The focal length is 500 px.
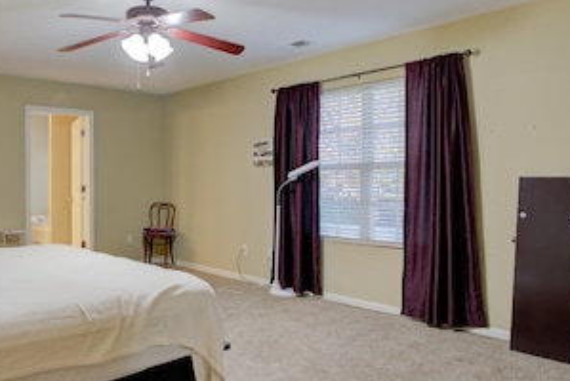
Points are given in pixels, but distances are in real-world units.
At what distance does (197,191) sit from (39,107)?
2310mm

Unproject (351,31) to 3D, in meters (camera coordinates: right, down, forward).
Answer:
(0.53, -1.39, 4.45)

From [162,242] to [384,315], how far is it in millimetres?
3398

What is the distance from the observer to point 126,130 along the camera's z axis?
667cm

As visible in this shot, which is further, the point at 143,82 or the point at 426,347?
the point at 143,82

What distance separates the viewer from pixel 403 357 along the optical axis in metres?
3.61

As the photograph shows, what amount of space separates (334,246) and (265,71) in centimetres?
214

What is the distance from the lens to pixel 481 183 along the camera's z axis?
4243 mm

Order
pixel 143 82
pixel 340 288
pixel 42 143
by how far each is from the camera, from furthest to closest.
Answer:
1. pixel 42 143
2. pixel 143 82
3. pixel 340 288

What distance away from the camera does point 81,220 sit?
6.52 metres

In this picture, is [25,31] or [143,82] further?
[143,82]

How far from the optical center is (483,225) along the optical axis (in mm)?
4244

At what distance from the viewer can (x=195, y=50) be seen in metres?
4.69

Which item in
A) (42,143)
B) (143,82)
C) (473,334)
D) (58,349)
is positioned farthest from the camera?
(42,143)

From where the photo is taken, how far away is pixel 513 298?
13.0 ft

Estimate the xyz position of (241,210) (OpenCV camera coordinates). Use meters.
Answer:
(-0.59, 0.24, 6.05)

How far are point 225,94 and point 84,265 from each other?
3.73 metres

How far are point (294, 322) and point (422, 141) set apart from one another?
1.86 metres

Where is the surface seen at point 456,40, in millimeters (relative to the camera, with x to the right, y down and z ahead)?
(1335, -1226, 4315)

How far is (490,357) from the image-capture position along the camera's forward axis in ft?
12.2

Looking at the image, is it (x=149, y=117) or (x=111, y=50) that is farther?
(x=149, y=117)

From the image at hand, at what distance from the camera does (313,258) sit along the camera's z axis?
522 cm

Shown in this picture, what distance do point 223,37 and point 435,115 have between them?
1901 mm
